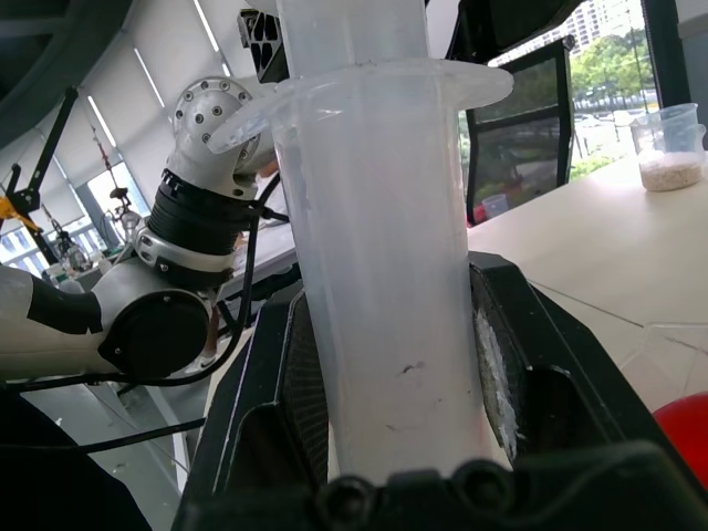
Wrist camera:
| lens-to-pixel x=574, y=371 distance (m) | 0.06 |
| lens-to-pixel x=165, y=220 distance (m) | 0.27 |
| lens-to-pixel x=373, y=114 distance (m) | 0.07 |
| lens-to-pixel x=456, y=218 distance (m) | 0.08 |
| lens-to-pixel x=620, y=225 distance (m) | 0.55 |
| lens-to-pixel x=379, y=125 distance (m) | 0.07 |
